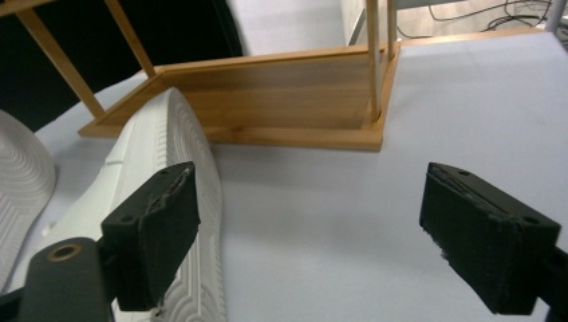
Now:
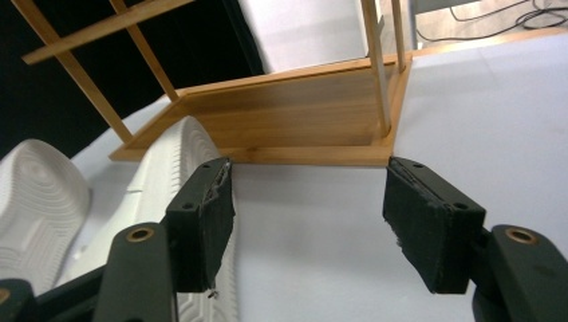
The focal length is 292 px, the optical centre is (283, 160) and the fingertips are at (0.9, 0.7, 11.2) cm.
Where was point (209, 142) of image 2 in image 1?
[194, 118]
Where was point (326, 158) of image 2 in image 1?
[314, 141]
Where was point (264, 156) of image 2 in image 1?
[250, 136]
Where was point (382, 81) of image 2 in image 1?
[377, 66]
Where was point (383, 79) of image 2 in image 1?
[378, 65]
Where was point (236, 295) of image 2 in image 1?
[222, 277]
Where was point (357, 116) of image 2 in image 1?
[346, 100]
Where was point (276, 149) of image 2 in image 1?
[262, 130]
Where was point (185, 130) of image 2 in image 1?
[171, 102]
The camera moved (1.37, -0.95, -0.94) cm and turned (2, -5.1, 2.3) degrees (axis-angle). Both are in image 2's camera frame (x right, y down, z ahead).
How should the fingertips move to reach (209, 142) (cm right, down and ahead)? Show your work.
Same point in image 1: (194, 118)
Lens distortion: small
Corrected for the turn = (194, 118) rotated by (-2, 5.1, -2.3) degrees = (221, 132)
Shift in x = 221 - 209 = 12 px
Pixels from centre = 221 - 283 = -62 px
Depth = (focal length · move right - pixels from centre · move ahead) / shift = (292 · 1.37 - (-62) · (-0.94)) / 12 = (400.04 - 58.28) / 12 = 341.76 / 12 = 28.5 cm
Right of the camera = (x - centre x) · depth / focal length = (209 - 283) · 28.5 / 292 = -7.2 cm
Down from the camera = (y - centre y) · depth / focal length = (142 - 160) · 28.5 / 292 = -1.8 cm
Offset = (right, down, depth) - fingertips = (-7.2, -1.8, 28.5) - (0.9, 0.7, 11.2) = (-8.1, -2.5, 17.3) cm
Would closing now pinch that exact spot? no
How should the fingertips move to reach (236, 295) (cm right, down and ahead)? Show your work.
Same point in image 1: (222, 277)
Lens distortion: small
Corrected for the turn = (222, 277) rotated by (-2, 5.1, -2.3) degrees = (253, 289)
Shift in x = 253 - 236 = 17 px
Pixels from centre = 253 - 283 = -30 px
Depth = (focal length · move right - pixels from centre · move ahead) / shift = (292 · 1.37 - (-30) · (-0.94)) / 17 = (400.04 - 28.2) / 17 = 371.84 / 17 = 21.9 cm
Right of the camera = (x - centre x) · depth / focal length = (236 - 283) · 21.9 / 292 = -3.5 cm
Down from the camera = (y - centre y) · depth / focal length = (295 - 160) · 21.9 / 292 = 10.1 cm
Offset = (right, down, depth) - fingertips = (-3.5, 10.1, 21.9) - (0.9, 0.7, 11.2) = (-4.4, 9.4, 10.7) cm
Would closing now pinch that exact spot? no
